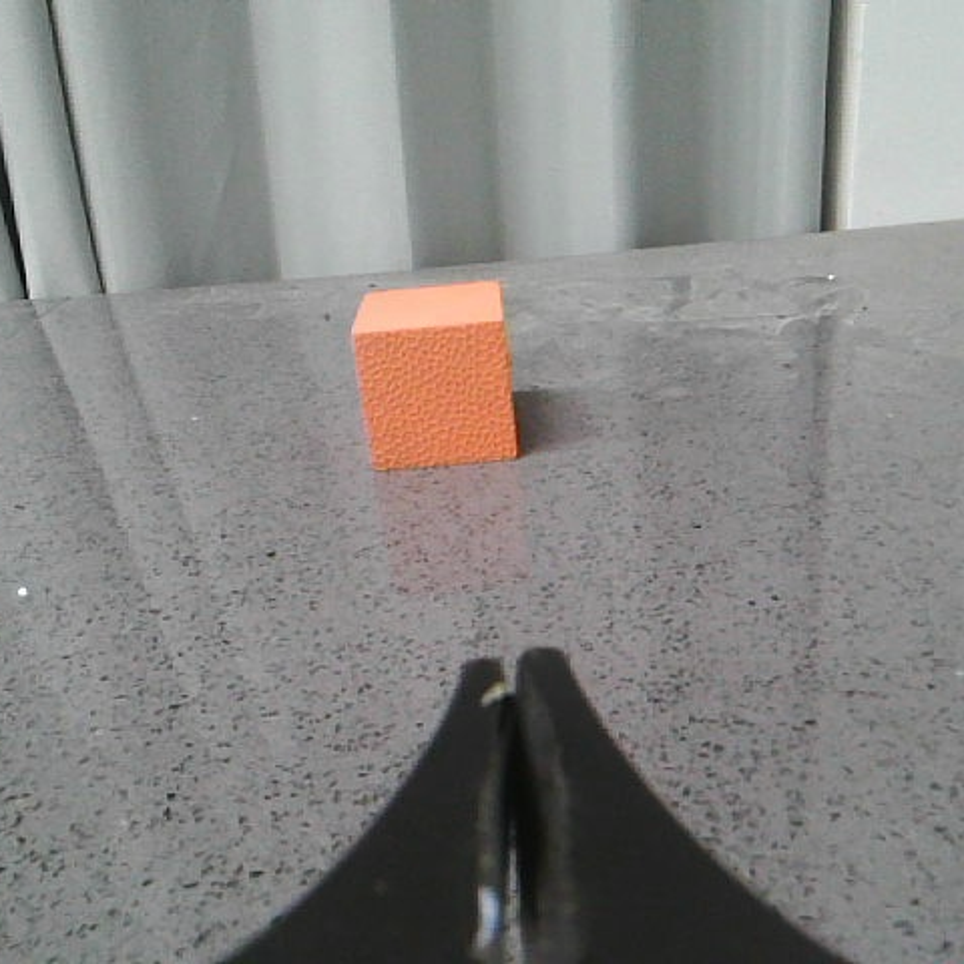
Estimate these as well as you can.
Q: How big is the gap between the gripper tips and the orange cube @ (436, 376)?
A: about 11.0 inches
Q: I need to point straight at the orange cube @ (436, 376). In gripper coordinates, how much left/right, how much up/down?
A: left by 1.3 inches, down by 1.4 inches
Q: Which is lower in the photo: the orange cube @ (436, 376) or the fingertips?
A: the fingertips
